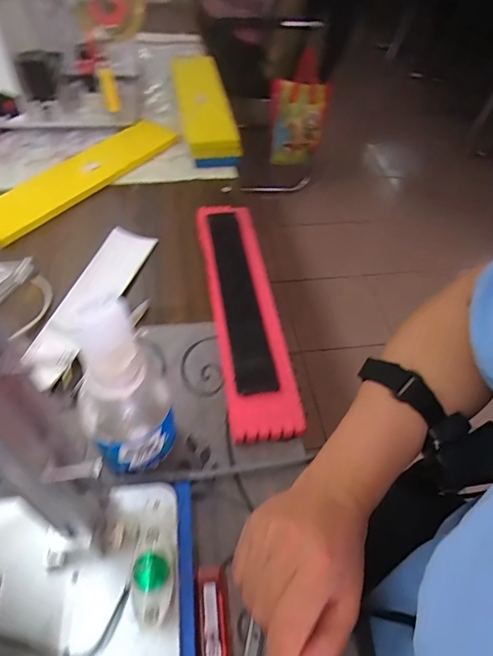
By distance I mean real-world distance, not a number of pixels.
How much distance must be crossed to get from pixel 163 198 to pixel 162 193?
13mm

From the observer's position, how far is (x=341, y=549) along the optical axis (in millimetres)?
281

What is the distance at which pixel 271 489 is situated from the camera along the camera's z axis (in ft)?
1.228

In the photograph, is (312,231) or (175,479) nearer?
(175,479)

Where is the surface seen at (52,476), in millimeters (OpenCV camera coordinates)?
(-98, 76, 218)

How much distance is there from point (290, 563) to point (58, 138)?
2.446 feet

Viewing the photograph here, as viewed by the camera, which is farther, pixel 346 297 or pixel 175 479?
pixel 346 297

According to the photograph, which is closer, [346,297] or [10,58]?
[10,58]

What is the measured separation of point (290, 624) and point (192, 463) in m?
0.160

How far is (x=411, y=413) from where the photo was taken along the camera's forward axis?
0.345 meters

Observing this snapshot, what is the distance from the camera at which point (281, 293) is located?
1356 mm

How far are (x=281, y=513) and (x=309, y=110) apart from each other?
1.396 metres

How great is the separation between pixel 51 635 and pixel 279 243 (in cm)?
153.1

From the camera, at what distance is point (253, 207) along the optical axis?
1.665 meters

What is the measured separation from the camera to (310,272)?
68.40 inches

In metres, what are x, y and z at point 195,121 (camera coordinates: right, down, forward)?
(-0.098, -0.395, 0.821)

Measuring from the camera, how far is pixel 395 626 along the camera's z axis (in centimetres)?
31.4

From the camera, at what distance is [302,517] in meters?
0.291

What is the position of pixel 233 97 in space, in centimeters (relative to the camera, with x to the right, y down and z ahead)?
(-4.4, -82.0, 152.5)

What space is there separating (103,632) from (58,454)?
0.144m

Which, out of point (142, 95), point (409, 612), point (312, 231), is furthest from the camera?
point (312, 231)

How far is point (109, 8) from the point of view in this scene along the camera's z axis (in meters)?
0.784

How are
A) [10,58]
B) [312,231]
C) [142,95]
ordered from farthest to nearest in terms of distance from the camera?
[312,231] → [142,95] → [10,58]
